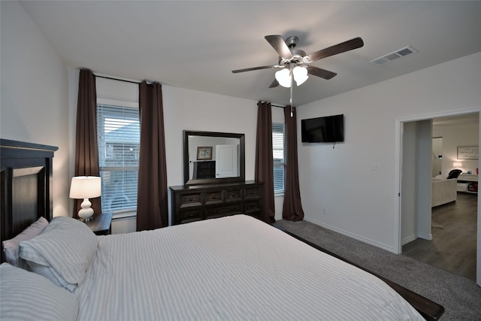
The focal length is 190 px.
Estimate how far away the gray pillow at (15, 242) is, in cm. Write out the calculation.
Edges: (42, 216), (13, 265)
Actual size ≈ 31.1 cm
Apparent size = √((42 - 13)² + (265 - 216)²) = 57 px
Distance = focal length · actual size / apparent size = 190 · 31.1 / 57 = 103.7 cm
